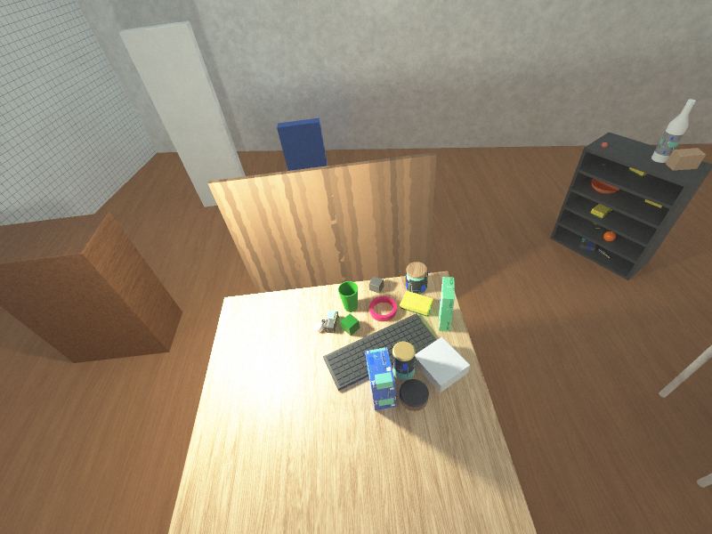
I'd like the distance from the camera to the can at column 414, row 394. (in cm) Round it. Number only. 106
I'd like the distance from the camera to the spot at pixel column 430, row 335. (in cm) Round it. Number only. 121
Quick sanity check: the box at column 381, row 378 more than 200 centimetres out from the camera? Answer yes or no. no
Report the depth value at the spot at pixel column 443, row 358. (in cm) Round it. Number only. 111
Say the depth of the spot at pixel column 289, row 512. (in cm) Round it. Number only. 91
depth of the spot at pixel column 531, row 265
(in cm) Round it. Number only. 240
